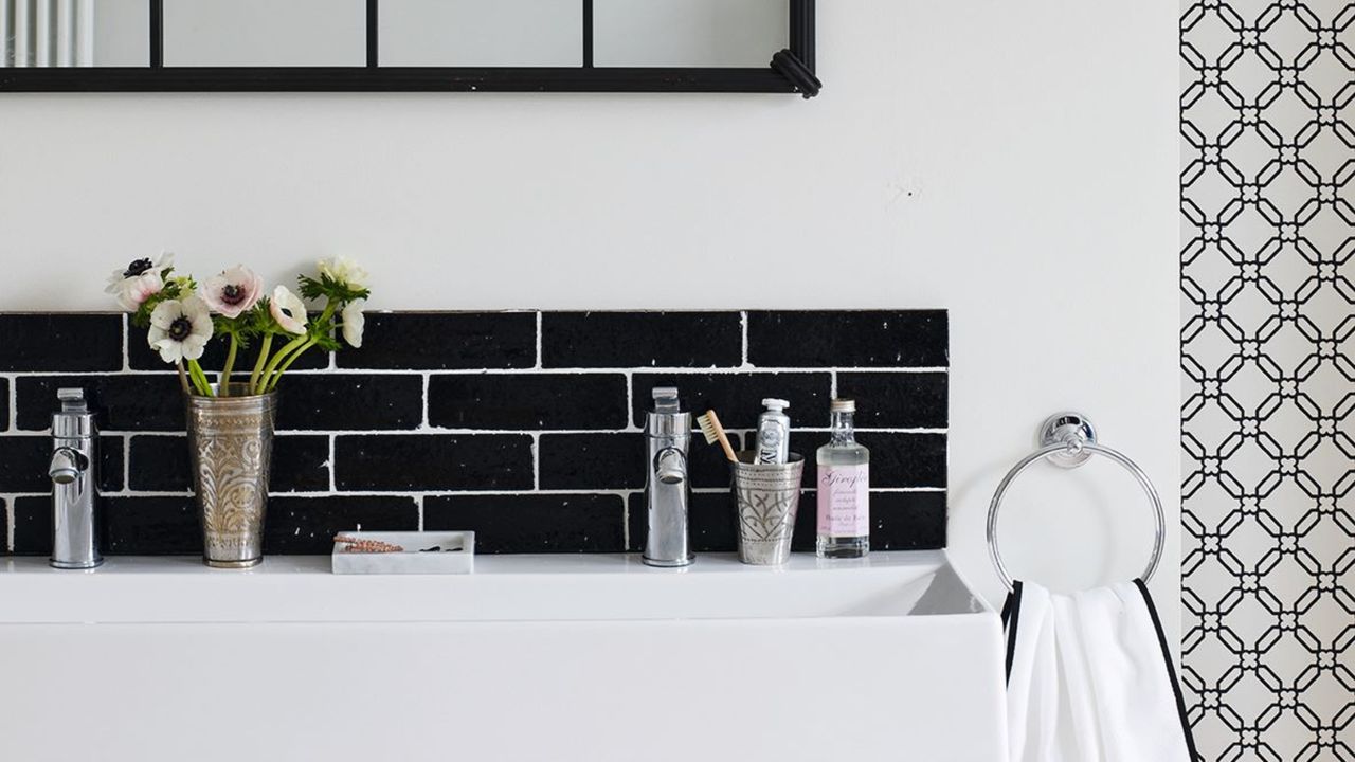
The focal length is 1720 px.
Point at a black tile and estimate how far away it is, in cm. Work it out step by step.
Position in the image: (619, 461)
Endpoints: (540, 461), (728, 463)
Size in pixels = sqrt((728 - 540)^2 + (463 - 461)^2) = 188 px
Actual size ≈ 18.9 cm
Depth = focal length * actual size / size in pixels = 1720 * 18.9 / 188 = 172.9 cm
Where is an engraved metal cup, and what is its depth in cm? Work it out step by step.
Position in the image: (232, 472)
Endpoints: (231, 567), (232, 384)
Size in pixels = sqrt((232 - 231)^2 + (567 - 384)^2) = 183 px
Actual size ≈ 17.5 cm
Depth = focal length * actual size / size in pixels = 1720 * 17.5 / 183 = 164.5 cm
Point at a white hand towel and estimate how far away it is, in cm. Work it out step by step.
Position in the image: (1091, 678)
Endpoints: (1011, 593), (1170, 761)
Size in pixels = sqrt((1170 - 1011)^2 + (761 - 593)^2) = 231 px
Actual size ≈ 21.5 cm
Depth = focal length * actual size / size in pixels = 1720 * 21.5 / 231 = 160.1 cm
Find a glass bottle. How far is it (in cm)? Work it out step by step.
Position in the image: (843, 490)
Endpoints: (843, 400), (843, 558)
Size in pixels = 558 - 400 = 158 px
Actual size ≈ 15.4 cm
Depth = focal length * actual size / size in pixels = 1720 * 15.4 / 158 = 167.6 cm
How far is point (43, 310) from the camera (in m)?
1.706
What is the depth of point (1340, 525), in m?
1.769
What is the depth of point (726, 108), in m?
1.719
